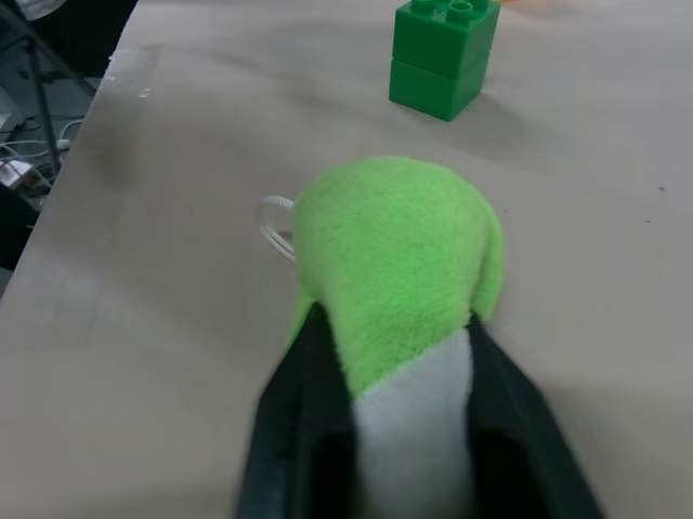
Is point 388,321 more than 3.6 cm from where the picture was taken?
yep

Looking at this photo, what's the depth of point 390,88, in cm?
The camera sees point 390,88 at a depth of 18.5 cm.

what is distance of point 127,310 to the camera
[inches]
The distance between the lens and point 127,310 is 4.7 in.

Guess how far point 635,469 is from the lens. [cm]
The estimated depth of point 635,469 from the camera is 8.9 cm.

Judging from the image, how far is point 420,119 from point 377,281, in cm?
A string stretched from point 420,119 to point 377,281 would measure 12.7 cm.

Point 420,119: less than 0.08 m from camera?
nope

